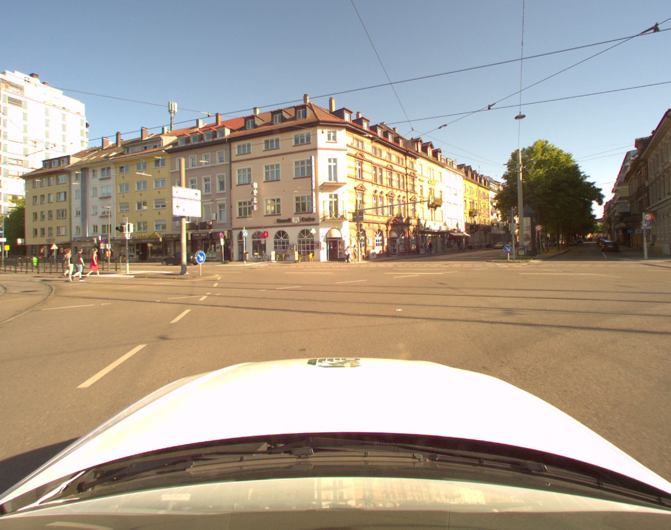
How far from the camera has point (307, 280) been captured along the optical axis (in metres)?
13.4

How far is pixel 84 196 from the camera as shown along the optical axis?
46985mm

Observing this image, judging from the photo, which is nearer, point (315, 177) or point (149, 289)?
point (149, 289)

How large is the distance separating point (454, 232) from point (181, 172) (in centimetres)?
4580

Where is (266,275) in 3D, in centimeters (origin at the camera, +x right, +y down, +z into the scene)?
(-363, 49, 1685)

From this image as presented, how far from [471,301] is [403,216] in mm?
38828

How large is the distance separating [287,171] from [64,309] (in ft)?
93.9

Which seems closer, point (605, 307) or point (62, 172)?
point (605, 307)

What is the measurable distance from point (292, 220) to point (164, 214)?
1933 cm

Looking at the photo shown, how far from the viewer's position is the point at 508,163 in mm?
30939

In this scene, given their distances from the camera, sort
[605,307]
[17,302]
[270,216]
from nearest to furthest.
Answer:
1. [605,307]
2. [17,302]
3. [270,216]

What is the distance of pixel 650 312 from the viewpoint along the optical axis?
252 inches

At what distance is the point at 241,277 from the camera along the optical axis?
15710mm

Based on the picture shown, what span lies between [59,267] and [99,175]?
106 ft

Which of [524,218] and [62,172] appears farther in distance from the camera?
[62,172]

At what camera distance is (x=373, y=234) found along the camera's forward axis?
3835 cm

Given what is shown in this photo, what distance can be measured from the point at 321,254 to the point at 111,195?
34054 millimetres

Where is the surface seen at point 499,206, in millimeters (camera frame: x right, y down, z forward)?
(19612, -7029, 38563)

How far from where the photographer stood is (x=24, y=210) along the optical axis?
53.4 m

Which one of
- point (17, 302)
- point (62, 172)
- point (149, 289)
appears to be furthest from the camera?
point (62, 172)

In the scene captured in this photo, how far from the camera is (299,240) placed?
34.7 metres

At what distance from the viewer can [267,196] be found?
1402 inches

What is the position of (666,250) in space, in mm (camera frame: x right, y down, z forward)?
(29505, -1358, 29391)
